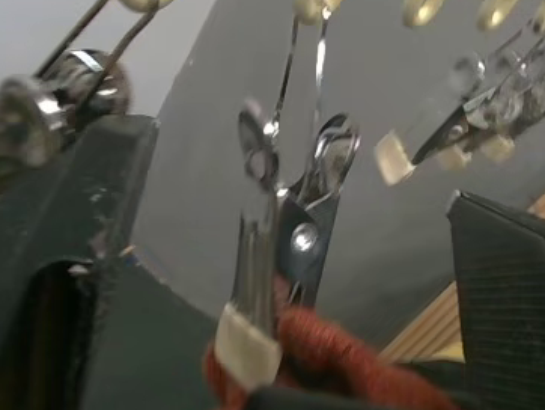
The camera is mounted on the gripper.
1. Estimate depth: the spot at pixel column 23, row 273. Give it in centimetres. Reply in plain English.
Maybe 6.3 centimetres.
2. Estimate depth: the spot at pixel column 82, row 365. Give it in centimetres. Reply in plain English.
Maybe 7.1 centimetres.
3. Estimate depth: the spot at pixel column 30, row 261. Give it in centimetres. Reply in plain English.
Maybe 6.4 centimetres.
4. Estimate depth: the spot at pixel column 518, row 232. Give it in centimetres. Reply in plain English.
Maybe 9.0 centimetres.
5. Estimate depth: the spot at pixel column 26, row 228. Give it in centimetres. Reply in plain English.
Maybe 6.8 centimetres.
